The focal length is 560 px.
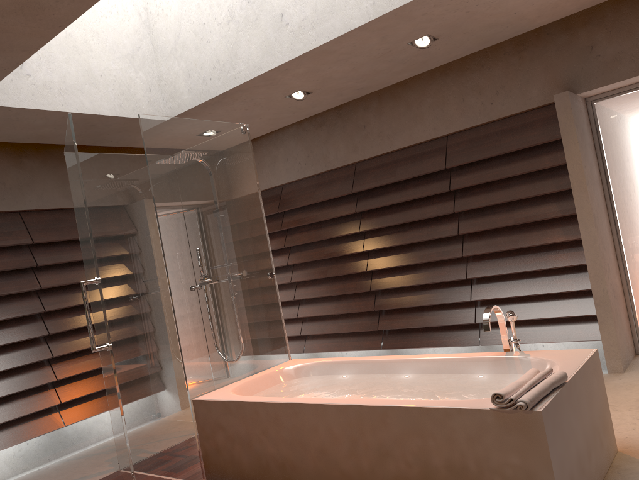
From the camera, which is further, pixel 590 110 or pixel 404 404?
pixel 590 110

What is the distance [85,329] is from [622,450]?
4.14 m

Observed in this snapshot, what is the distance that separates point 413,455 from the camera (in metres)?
2.34

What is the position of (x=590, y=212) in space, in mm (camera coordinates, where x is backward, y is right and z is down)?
(-3887, 1894, -188)

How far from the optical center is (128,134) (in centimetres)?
479

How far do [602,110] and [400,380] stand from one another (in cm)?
272

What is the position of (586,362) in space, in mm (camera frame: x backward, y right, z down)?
(-2516, 1206, 551)

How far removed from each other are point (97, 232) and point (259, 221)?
1.14 metres

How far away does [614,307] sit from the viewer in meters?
3.94

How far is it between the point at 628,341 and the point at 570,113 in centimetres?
173

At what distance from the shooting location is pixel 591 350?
8.76 ft

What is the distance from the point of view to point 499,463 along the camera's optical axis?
6.93ft

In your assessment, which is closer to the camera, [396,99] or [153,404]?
[153,404]

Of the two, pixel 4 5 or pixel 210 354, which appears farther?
pixel 210 354

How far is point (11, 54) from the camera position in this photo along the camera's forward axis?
9.46ft

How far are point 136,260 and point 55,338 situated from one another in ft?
3.96

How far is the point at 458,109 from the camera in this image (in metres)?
4.67

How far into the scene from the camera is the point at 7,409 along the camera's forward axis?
425 cm

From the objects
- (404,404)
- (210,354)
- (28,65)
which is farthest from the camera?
(28,65)

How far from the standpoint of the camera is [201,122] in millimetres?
3649

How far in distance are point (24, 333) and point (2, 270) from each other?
1.72 feet

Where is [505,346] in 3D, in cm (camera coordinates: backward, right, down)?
(-301, 101, 57)

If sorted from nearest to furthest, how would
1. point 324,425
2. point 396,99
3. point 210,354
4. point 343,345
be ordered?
point 324,425
point 210,354
point 396,99
point 343,345
